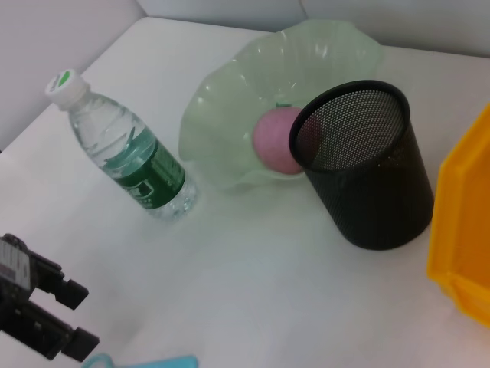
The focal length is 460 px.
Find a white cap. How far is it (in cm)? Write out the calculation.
Position in the image: (66, 87)
Endpoints: (52, 101), (79, 76)
Apparent size = sqrt((79 - 52)^2 + (101 - 76)^2) = 37 px
Actual size: about 3.1 cm
Depth = focal length * actual size / apparent size = 460 * 3.1 / 37 = 38.5 cm
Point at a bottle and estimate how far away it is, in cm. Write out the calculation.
Position in the image: (111, 134)
Endpoints: (54, 78), (187, 210)
Apparent size = sqrt((187 - 54)^2 + (210 - 78)^2) = 187 px
Actual size: about 17.9 cm
Depth = focal length * actual size / apparent size = 460 * 17.9 / 187 = 44.0 cm
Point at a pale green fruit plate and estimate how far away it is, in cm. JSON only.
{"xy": [289, 65], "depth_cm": 52.0}
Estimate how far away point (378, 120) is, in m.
0.350
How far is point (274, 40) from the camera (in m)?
0.521
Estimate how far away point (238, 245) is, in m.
0.431
